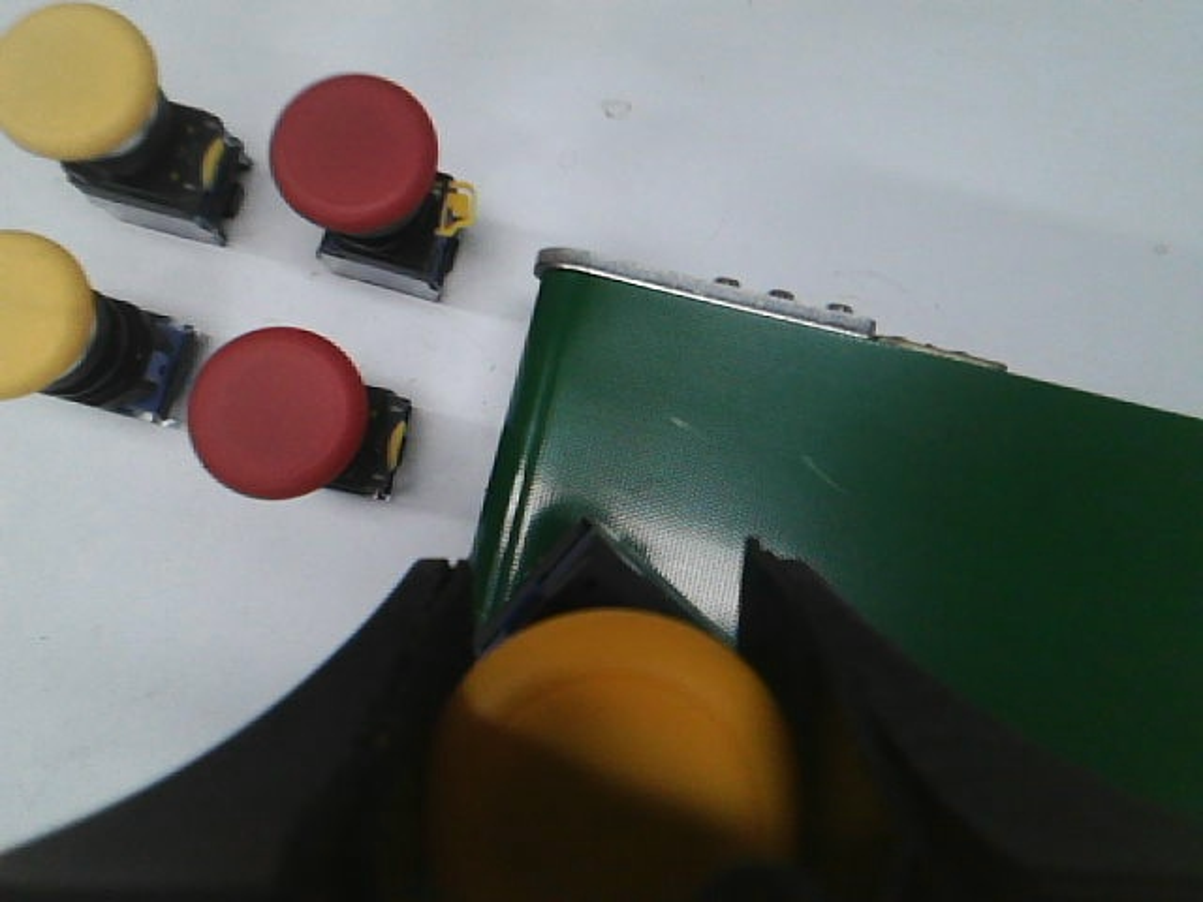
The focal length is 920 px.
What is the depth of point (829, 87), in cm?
30.3
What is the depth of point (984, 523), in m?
0.21
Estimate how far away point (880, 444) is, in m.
0.21
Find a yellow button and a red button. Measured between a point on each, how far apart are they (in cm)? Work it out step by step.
Yellow button: at (47, 301), depth ≈ 20.3 cm
Red button: at (277, 408), depth ≈ 20.2 cm
Offset in the image plane ≈ 5.5 cm
Depth offset = 20.3 - 20.2 = 0.1 cm
Straight-line distance = √(offset in the image plane² + depth offset²) = √(5.5² + 0.1²) = 5.5 cm
